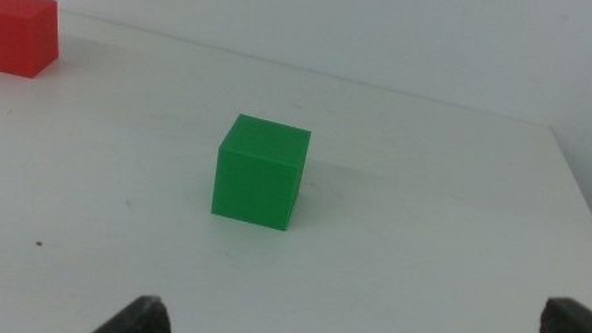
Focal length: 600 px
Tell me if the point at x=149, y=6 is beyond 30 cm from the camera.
Yes
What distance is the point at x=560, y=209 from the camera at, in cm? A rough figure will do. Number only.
50
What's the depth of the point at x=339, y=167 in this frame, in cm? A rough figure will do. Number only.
47
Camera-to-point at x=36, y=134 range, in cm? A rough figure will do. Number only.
43
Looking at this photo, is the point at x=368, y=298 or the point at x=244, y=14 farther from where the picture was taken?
point at x=244, y=14
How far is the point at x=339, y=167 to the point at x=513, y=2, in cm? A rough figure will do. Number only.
28
